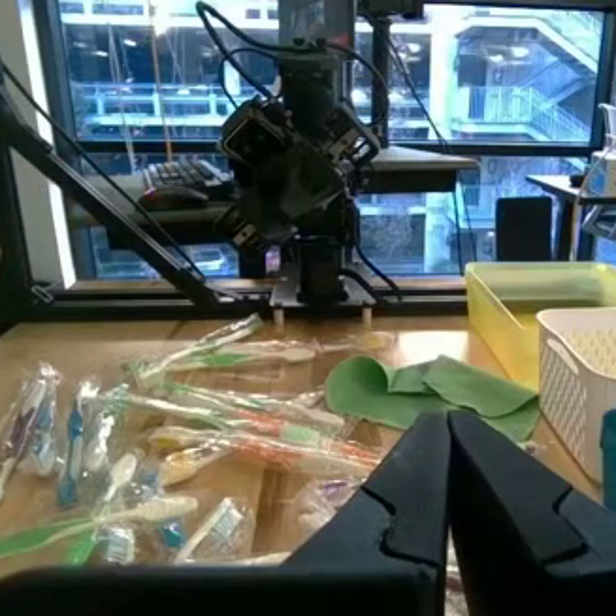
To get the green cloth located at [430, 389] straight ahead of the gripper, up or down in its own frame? down
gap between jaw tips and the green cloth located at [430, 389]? ~43 cm
